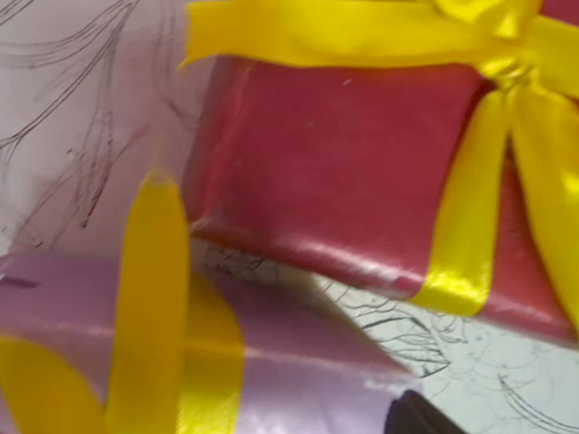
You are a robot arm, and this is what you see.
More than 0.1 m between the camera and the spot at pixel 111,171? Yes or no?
Yes
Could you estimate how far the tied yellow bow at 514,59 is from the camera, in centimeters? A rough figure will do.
The camera is 14 cm from the tied yellow bow at 514,59.
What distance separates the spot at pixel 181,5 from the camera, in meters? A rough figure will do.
0.19 m or so.
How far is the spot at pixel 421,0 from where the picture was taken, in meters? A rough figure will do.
It's 0.13 m away.
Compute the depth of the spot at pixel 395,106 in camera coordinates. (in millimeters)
Roughly 138 mm from the viewpoint.
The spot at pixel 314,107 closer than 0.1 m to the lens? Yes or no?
No
